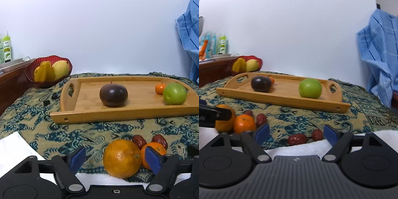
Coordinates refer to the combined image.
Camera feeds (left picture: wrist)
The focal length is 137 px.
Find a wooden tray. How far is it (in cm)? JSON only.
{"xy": [135, 113], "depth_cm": 27.5}
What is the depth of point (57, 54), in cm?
69.2
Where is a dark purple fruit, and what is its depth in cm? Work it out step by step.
Position in the image: (113, 95)
Edges: (99, 93), (127, 98)
Size in pixels = sqrt((127 - 99)^2 + (98 - 93)^2) = 28 px
Actual size ≈ 6.4 cm
Distance from the camera = focal length * actual size / size in pixels = 137 * 6.4 / 28 = 31.3 cm
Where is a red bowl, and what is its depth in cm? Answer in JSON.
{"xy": [49, 84], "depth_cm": 49.0}
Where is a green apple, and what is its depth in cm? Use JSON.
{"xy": [175, 93], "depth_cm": 29.3}
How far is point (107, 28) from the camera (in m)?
0.661
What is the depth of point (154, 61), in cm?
78.7
